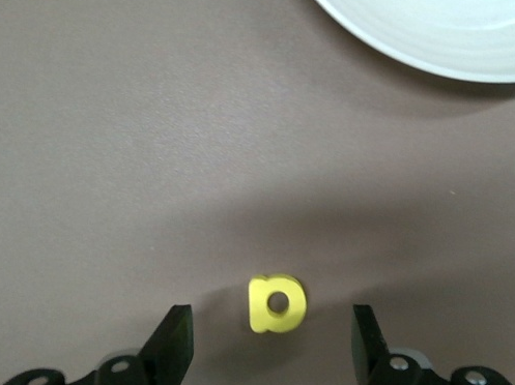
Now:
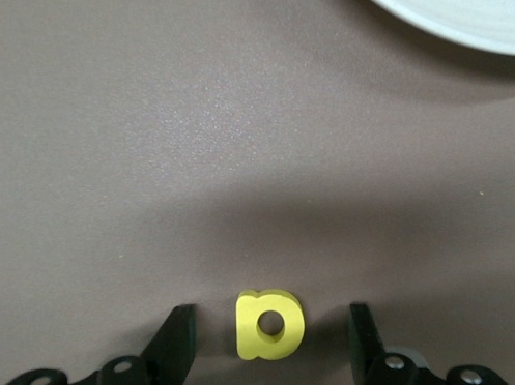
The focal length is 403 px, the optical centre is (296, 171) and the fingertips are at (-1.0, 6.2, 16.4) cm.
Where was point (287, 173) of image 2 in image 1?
[290, 177]
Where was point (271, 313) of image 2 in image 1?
[278, 294]
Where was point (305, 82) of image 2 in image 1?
[304, 101]
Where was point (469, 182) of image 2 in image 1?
[446, 184]
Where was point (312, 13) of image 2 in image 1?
[309, 44]
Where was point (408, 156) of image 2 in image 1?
[391, 162]
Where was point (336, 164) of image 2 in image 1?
[330, 169]
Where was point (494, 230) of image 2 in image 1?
[475, 225]
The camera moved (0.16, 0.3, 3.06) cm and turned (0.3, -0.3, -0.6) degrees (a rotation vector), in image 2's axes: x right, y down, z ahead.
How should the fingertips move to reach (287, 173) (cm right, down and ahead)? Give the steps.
Match in image 1: (290, 177)
Lens distortion: small
Without the rotation = (290, 177) rotated by (-0.3, 0.3, 0.6) degrees = (292, 179)
Shift in y = 179 - 173 = 6 px, too small to triangulate
Estimated depth ≈ 15.3 cm
Right of the camera = (x - centre x) · depth / focal length = (287 - 296) · 15.3 / 403 = -0.3 cm
Down from the camera = (y - centre y) · depth / focal length = (173 - 171) · 15.3 / 403 = 0.1 cm
Offset = (right, down, depth) - fingertips = (-0.3, 0.1, 15.3) - (-1.0, 6.2, 16.4) = (0.7, -6.1, -1.1) cm
If I closed now, would that point be between the fingertips? no
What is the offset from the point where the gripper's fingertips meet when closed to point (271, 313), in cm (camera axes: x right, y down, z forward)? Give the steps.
Match in image 1: (278, 294)
Lens distortion: small
Without the rotation = (278, 294) rotated by (-0.3, 0.3, 0.6) degrees = (279, 296)
Shift in y = 296 - 313 = -17 px
Pixels from centre = 296 - 171 = 125 px
Depth = (focal length · move down - pixels from centre · move ahead) / shift = (403 · 0.3 - 125 · 3.06) / (-17) = (120.9 - 382.5) / (-17) = -261.6 / (-17) = 15.4 cm
Right of the camera = (x - centre x) · depth / focal length = (271 - 296) · 15.4 / 403 = -1.0 cm
Down from the camera = (y - centre y) · depth / focal length = (313 - 171) · 15.4 / 403 = 5.4 cm
Offset = (right, down, depth) - fingertips = (-1.0, 5.4, 15.4) - (-1.0, 6.2, 16.4) = (0.0, -0.8, -1.0) cm
If I closed now, would that point be between the fingertips? yes
